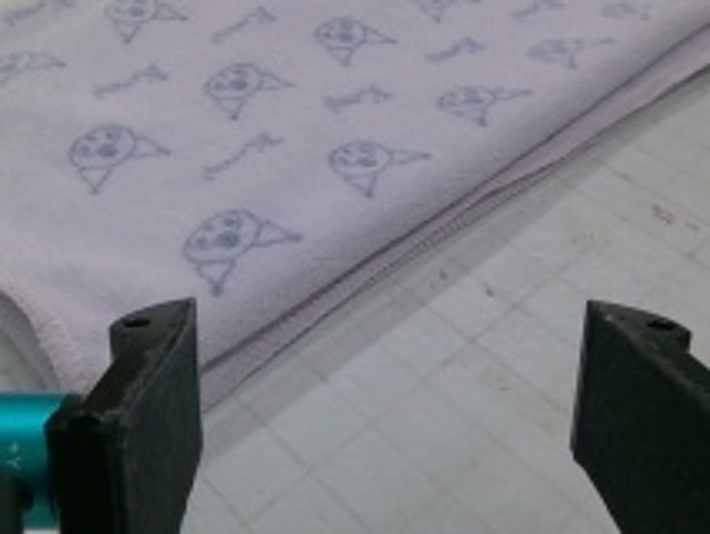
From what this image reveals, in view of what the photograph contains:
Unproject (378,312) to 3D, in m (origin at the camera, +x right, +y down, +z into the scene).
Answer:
(0.006, 0.013, 0.202)

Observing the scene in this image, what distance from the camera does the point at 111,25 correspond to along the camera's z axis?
0.266 meters

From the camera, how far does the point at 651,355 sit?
8.9cm

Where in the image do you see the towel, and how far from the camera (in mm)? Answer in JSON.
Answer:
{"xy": [281, 105], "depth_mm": 240}

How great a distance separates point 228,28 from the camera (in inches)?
10.75

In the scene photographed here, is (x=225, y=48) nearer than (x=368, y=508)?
No

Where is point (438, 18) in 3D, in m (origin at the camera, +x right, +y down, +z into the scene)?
(0.032, -0.097, 0.293)

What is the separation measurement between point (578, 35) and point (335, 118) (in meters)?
0.115

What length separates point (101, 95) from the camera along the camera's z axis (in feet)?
0.777

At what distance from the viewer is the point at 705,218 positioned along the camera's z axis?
9.71 inches

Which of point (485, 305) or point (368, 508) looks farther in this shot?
point (485, 305)

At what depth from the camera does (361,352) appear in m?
0.191

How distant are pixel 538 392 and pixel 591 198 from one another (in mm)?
88

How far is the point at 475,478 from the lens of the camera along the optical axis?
0.167 meters

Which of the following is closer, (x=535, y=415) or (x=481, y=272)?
(x=535, y=415)

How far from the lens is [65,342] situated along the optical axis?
0.521 feet

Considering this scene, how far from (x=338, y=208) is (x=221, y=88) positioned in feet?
0.242

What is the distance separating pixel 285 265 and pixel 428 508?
0.069 meters
